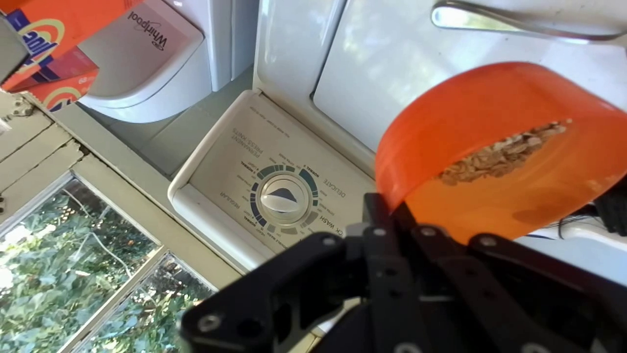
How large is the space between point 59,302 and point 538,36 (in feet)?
10.680

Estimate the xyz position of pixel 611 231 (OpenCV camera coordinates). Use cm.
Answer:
(20.3, 3.7, 24.8)

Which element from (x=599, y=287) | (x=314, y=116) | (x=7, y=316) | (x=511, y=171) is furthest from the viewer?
(x=7, y=316)

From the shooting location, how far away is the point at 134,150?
70.5 cm

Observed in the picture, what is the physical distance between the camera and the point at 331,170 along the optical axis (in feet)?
1.494

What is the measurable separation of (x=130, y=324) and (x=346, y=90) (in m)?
2.872

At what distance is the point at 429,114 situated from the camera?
0.152 meters

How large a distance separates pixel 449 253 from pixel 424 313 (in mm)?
32

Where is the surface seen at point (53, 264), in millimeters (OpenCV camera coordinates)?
(-1937, 637, 2645)

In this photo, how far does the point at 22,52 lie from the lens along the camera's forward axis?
28.3 centimetres

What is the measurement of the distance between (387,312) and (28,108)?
2.896 ft

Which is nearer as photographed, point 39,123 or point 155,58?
point 155,58

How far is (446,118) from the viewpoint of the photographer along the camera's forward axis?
14.3cm

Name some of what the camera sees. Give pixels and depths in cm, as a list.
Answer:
- bowl (470,113): 13.8 cm

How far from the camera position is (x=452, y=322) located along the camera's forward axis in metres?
0.088

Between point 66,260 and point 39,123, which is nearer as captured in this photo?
point 39,123

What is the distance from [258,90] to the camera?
48.2cm

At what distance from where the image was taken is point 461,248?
121mm
